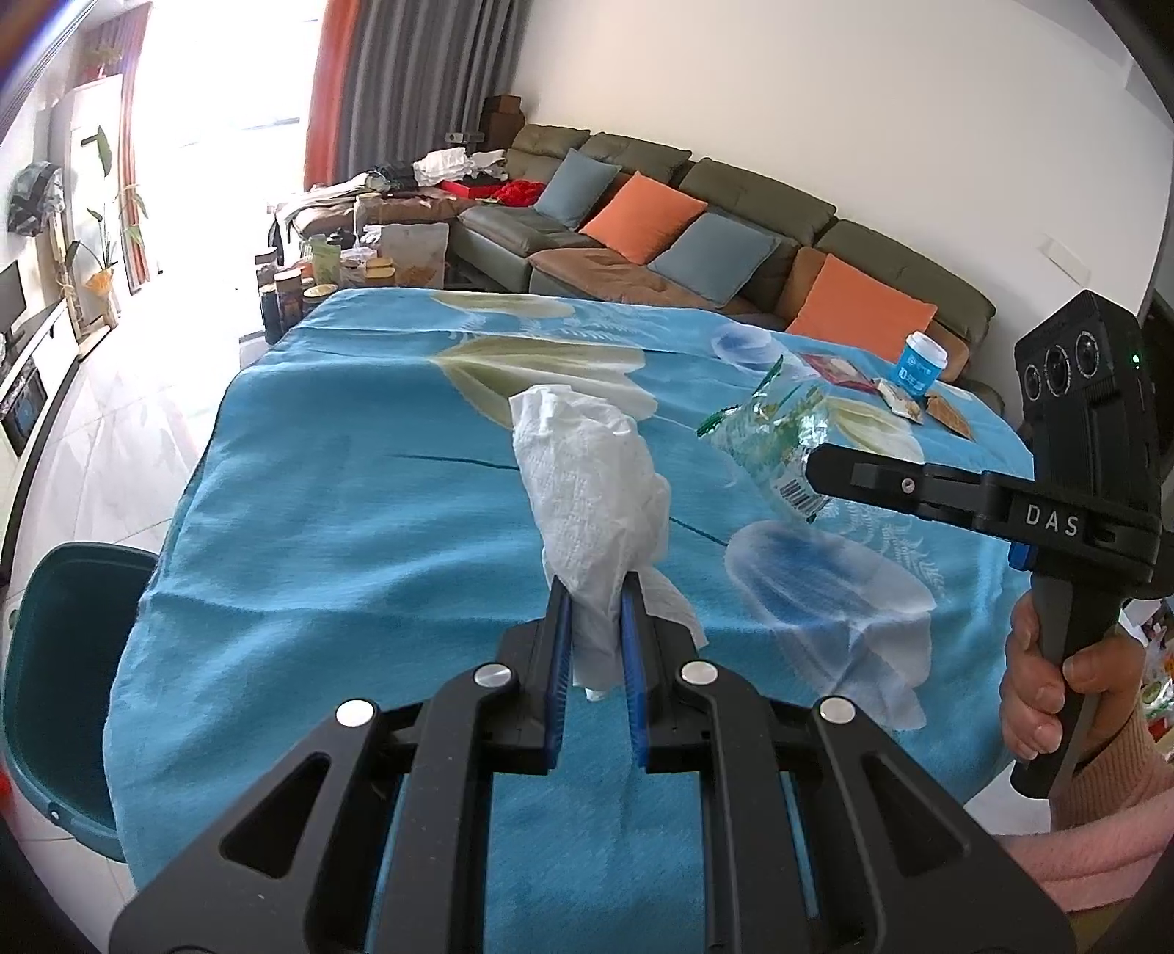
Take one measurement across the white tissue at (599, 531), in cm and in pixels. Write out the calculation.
Physical span: about 3.6 cm
Endpoints: (543, 546), (667, 515)
Span in pixels = sqrt((667 - 543)^2 + (546 - 515)^2) = 128 px
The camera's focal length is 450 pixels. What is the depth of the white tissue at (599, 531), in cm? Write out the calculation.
Depth = focal length * physical span / span in pixels = 450 * 3.6 / 128 = 12.7 cm
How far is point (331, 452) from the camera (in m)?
0.183
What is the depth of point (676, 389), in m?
0.287
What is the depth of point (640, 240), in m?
1.539
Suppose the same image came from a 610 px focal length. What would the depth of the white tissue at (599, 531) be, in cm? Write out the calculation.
Depth = focal length * physical span / span in pixels = 610 * 3.6 / 128 = 17.2 cm
